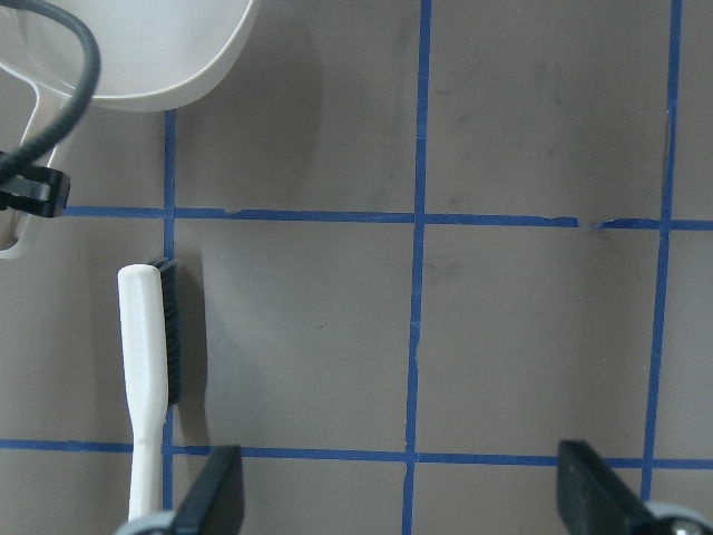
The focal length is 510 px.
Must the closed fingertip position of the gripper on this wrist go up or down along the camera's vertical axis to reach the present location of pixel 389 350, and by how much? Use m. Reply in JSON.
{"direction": "down", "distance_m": 0.026}

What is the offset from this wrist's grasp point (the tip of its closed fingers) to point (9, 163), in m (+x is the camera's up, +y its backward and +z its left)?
(0.118, -0.135, 0.214)

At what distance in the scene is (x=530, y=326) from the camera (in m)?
0.51

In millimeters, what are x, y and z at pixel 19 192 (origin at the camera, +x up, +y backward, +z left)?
(44, -312, 209)

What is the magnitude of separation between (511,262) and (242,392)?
0.30 metres

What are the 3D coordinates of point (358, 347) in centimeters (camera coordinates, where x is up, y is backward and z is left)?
(-8.2, -51.0, 0.5)

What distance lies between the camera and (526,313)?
0.51 m

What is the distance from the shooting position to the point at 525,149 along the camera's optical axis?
49.4 cm

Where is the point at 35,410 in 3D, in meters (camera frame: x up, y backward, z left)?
(-0.149, -0.520, 0.333)

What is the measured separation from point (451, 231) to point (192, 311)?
0.27 m

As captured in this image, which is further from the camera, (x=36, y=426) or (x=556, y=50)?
(x=36, y=426)

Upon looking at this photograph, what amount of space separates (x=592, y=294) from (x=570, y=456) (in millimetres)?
403

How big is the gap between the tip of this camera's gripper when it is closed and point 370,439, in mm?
374

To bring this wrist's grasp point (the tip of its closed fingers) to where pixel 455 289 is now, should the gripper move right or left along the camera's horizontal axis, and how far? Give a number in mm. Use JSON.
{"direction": "right", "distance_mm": 79}

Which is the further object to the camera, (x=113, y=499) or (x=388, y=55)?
(x=113, y=499)

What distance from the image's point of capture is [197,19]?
438 millimetres

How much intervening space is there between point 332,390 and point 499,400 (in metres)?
0.17

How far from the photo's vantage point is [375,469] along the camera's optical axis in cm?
51.8

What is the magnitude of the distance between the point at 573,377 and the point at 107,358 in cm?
46.4

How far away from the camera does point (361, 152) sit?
49.7 cm

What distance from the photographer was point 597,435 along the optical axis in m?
0.51

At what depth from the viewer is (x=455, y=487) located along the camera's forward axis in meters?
0.52

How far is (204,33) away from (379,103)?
16.6cm

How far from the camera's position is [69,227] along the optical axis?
50.7cm
